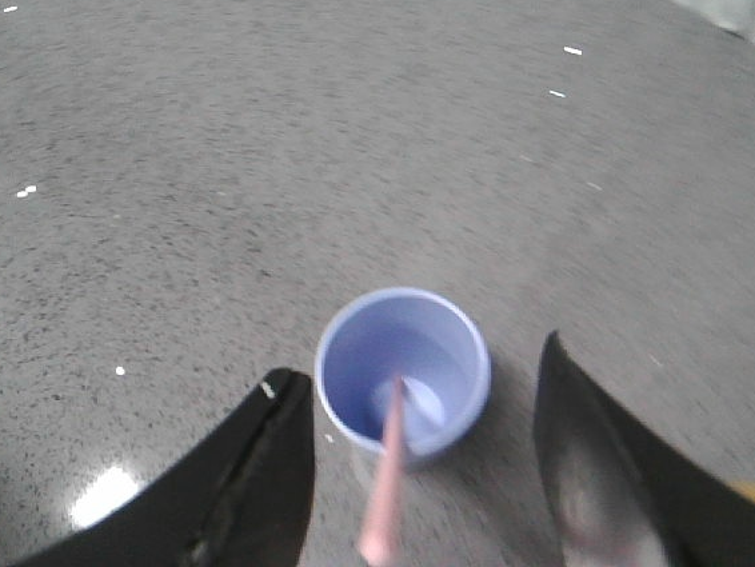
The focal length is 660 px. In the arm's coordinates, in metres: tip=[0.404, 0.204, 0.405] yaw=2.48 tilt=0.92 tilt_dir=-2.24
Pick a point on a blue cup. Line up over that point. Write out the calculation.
Blue cup: at (404, 332)
Spot straight below the gripper: below the image
Gap right in the image ≈ -0.006 m
Gap up in the image ≈ 0.109 m
Image right, in the arm's axes = (cos(yaw), sin(yaw)) = (cos(2.48), sin(2.48)) = (-0.789, 0.614)
Image up, in the arm's axes = (-sin(yaw), cos(yaw)) = (-0.614, -0.789)
Move = gap right · image right + gap up · image up = -0.006 · (-0.789, 0.614) + 0.109 · (-0.614, -0.789) = (-0.062, -0.090) m
Target = tip + move = (0.404, 0.204) + (-0.062, -0.090) = (0.342, 0.114) m
Length of the move = √((-0.062)² + (-0.090)²) = 0.109 m
Lined up before the move (within 0.02 m)? 0.109 ≥ 0.02, so no
